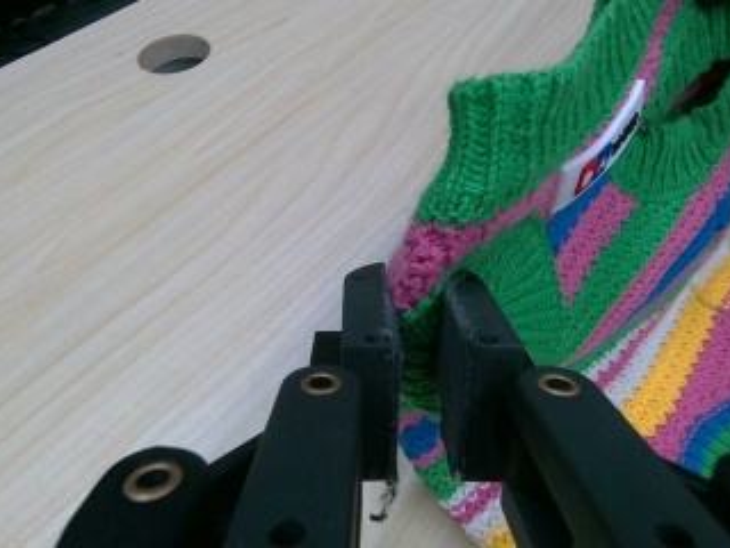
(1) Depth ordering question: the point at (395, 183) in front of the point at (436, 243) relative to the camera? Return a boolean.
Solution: false
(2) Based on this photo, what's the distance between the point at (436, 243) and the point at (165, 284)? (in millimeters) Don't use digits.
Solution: one hundred seventy-three millimetres
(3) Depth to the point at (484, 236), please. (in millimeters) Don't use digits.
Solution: ninety-six millimetres
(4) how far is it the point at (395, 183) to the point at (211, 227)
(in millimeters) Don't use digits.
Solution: ninety-eight millimetres
